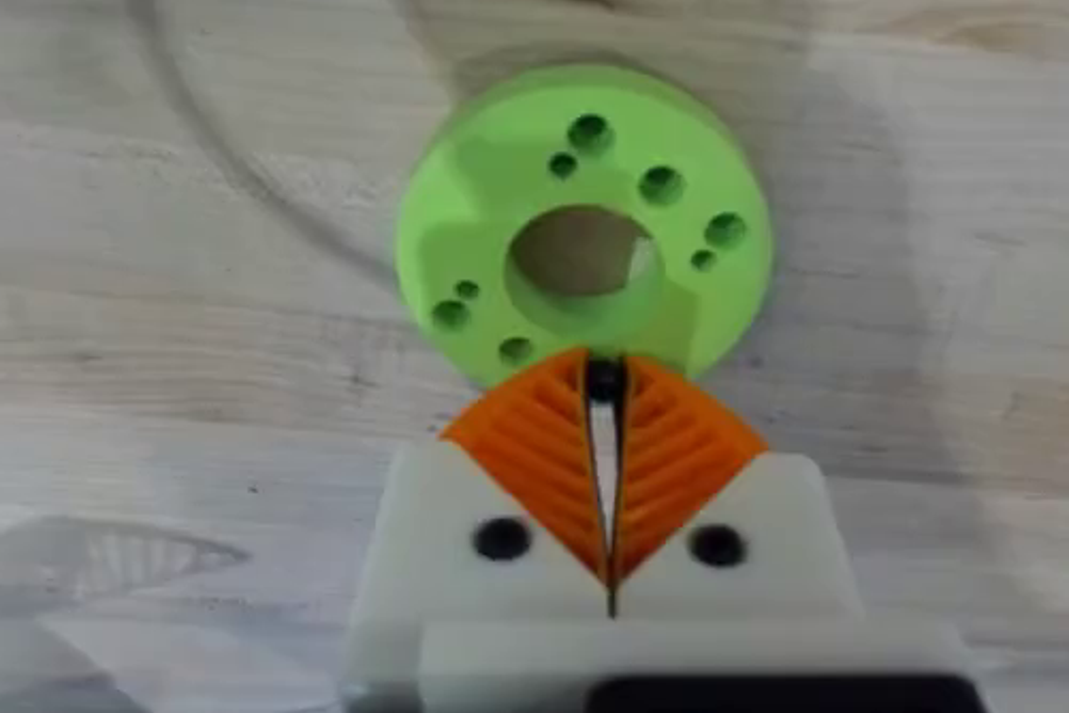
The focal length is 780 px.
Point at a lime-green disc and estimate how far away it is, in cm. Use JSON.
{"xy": [583, 135], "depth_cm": 16.9}
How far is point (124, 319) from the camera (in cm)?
21.5
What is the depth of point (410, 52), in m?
0.174
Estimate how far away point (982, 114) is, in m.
0.184
